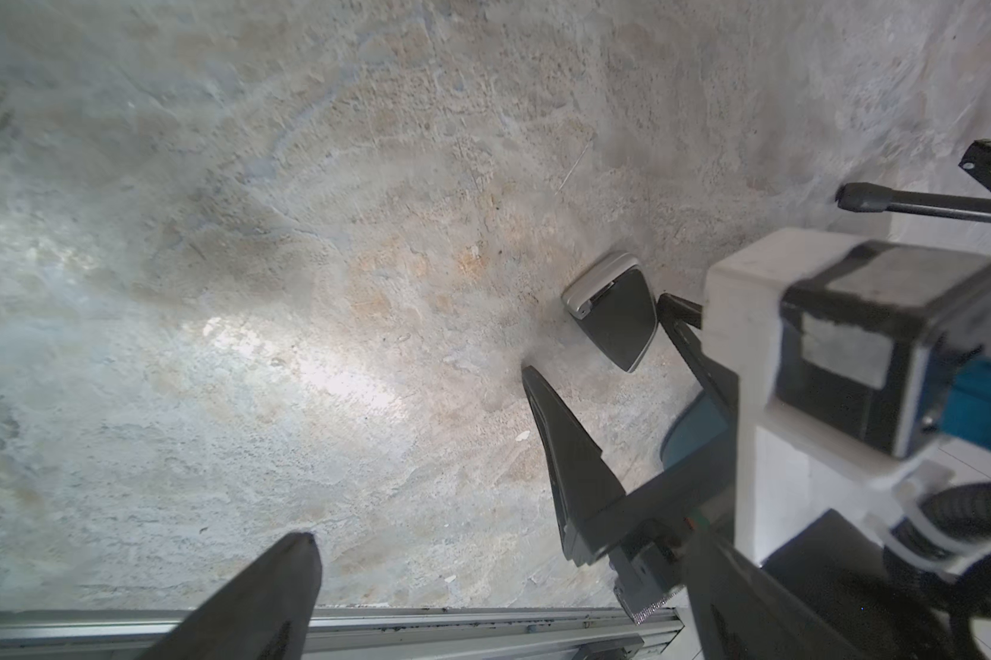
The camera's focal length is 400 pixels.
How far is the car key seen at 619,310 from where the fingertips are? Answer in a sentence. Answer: I estimate 12.5 cm.
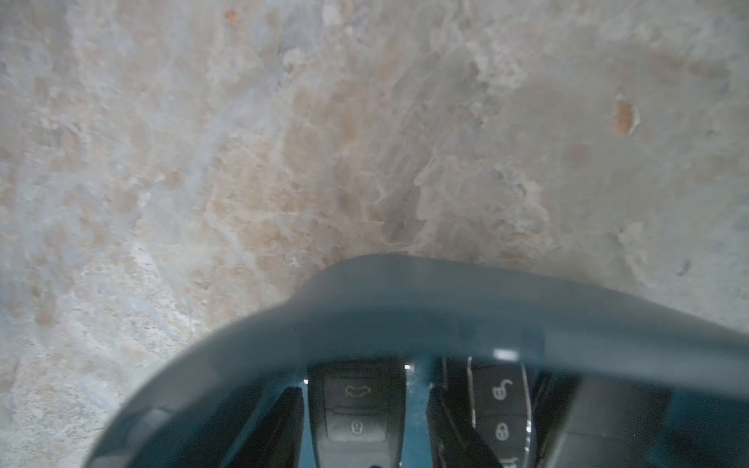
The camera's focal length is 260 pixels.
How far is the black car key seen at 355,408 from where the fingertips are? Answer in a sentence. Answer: I estimate 1.7 cm.
